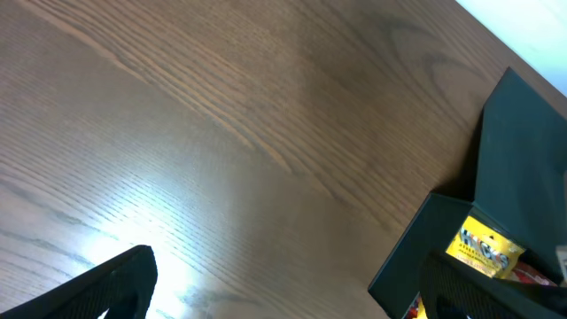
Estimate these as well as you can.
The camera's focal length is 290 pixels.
The straight-line distance between the gripper tips and the yellow packet located at (479, 247) is 38 cm.
